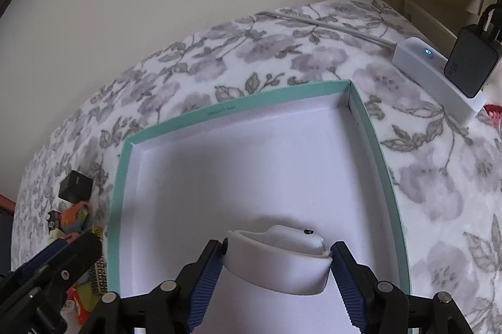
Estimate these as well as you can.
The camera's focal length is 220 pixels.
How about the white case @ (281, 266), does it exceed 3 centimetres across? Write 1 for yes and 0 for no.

1

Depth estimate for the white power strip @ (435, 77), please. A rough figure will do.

15 centimetres

